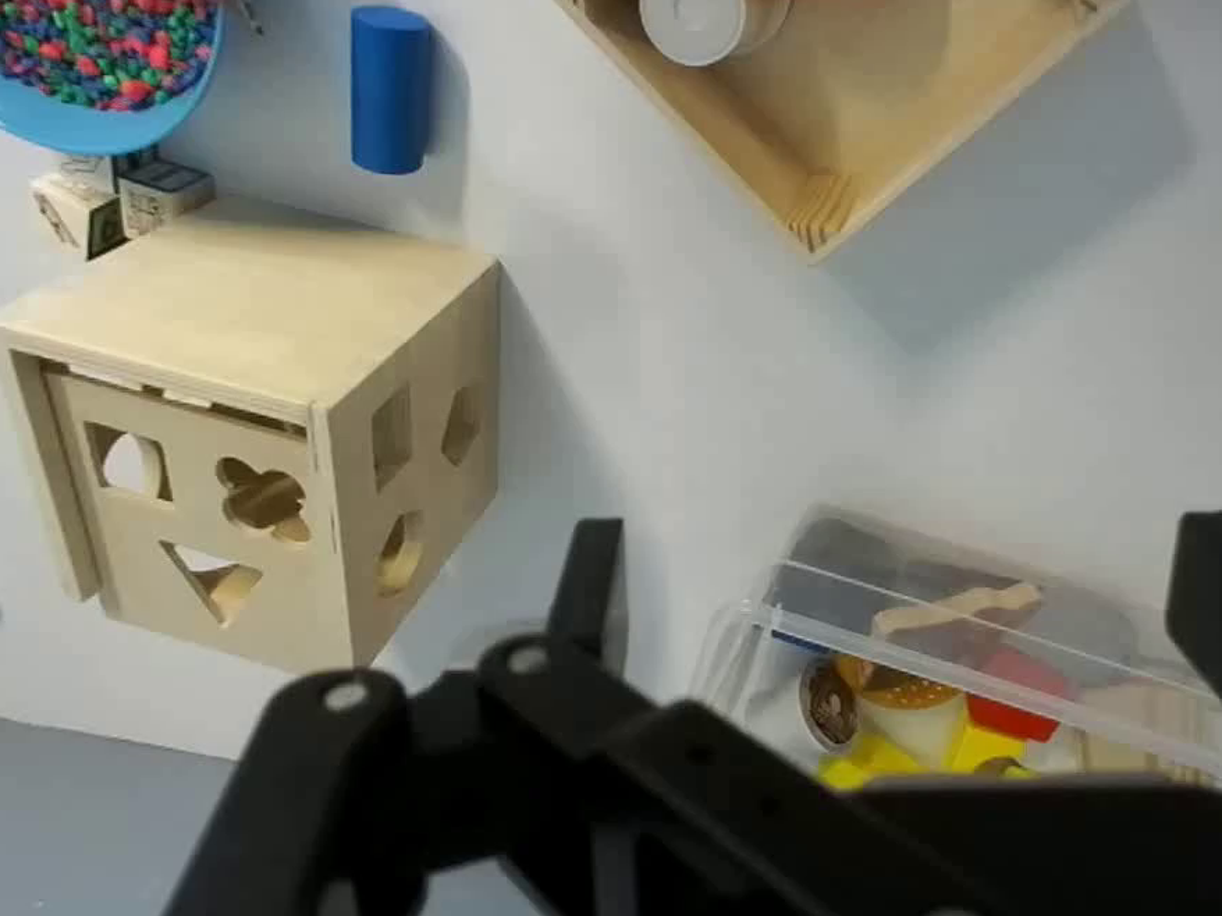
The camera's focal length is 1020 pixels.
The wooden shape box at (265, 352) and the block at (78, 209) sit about 0.180 m from each other.
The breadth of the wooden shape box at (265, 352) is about 0.217 m.
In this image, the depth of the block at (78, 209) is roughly 0.476 m.
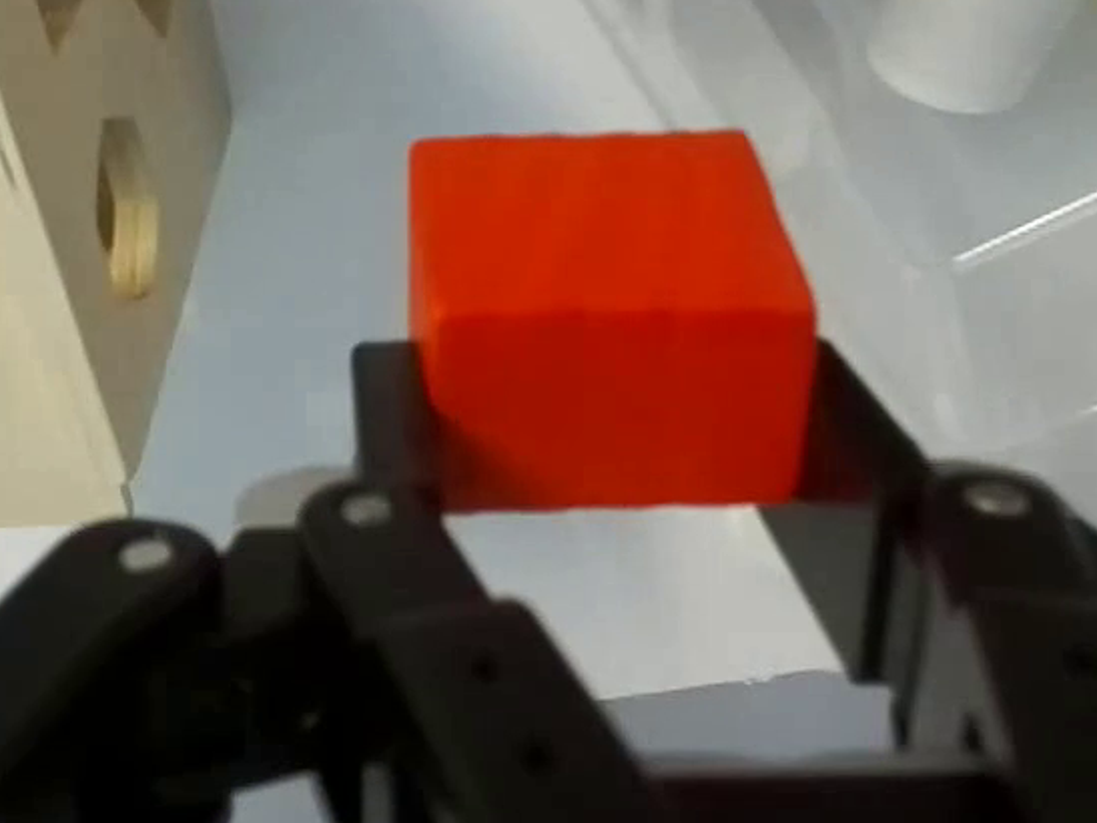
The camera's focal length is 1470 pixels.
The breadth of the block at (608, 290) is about 0.040 m.
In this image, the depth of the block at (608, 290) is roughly 0.149 m.
